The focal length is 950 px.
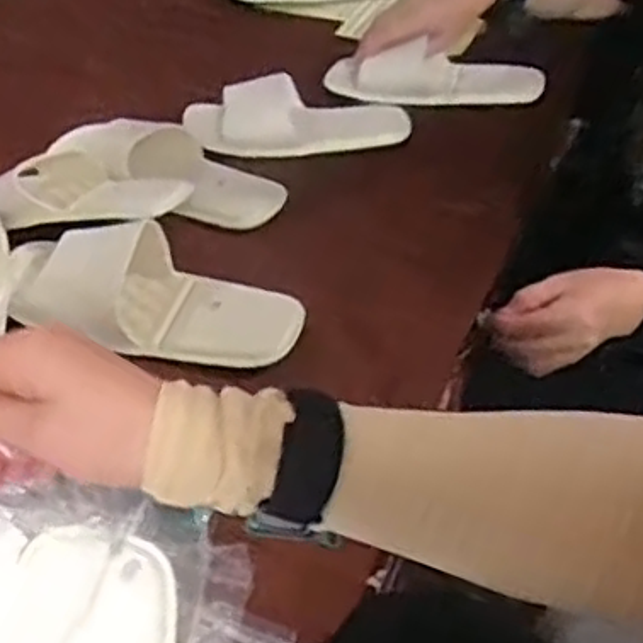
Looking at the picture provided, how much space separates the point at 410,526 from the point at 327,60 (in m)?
0.810

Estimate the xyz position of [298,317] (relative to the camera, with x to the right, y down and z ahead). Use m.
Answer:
(-0.020, -0.003, 0.761)

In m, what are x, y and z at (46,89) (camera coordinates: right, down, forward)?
(-0.331, -0.279, 1.119)

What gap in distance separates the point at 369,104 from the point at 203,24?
24.1 centimetres

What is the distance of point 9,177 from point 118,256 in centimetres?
13.4

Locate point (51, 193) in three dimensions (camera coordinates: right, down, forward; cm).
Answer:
(-25.4, -12.1, 87.3)

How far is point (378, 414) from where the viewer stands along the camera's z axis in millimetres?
422

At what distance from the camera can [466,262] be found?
992 mm

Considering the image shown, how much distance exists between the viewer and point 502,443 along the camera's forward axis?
16.49 inches

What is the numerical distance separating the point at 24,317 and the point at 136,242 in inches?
4.48

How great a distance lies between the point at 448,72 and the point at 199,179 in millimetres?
347

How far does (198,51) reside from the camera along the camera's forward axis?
1.119 meters

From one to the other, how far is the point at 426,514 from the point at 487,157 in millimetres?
696

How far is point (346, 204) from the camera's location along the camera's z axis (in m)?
0.946

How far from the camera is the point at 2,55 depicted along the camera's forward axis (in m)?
1.133

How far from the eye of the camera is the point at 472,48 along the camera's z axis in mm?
1126

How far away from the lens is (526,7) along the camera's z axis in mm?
1124

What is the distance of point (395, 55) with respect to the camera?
107.4 centimetres
